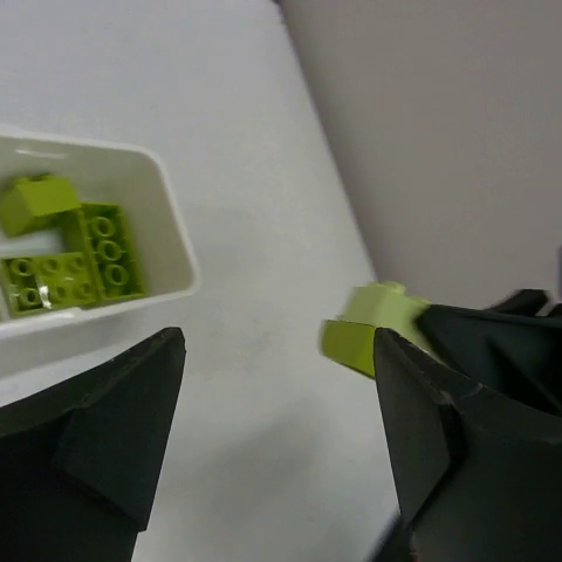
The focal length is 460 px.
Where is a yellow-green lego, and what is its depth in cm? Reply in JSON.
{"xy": [31, 207], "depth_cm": 24.0}
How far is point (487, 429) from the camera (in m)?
0.067
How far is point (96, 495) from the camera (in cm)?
8.4
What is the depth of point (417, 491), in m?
0.097
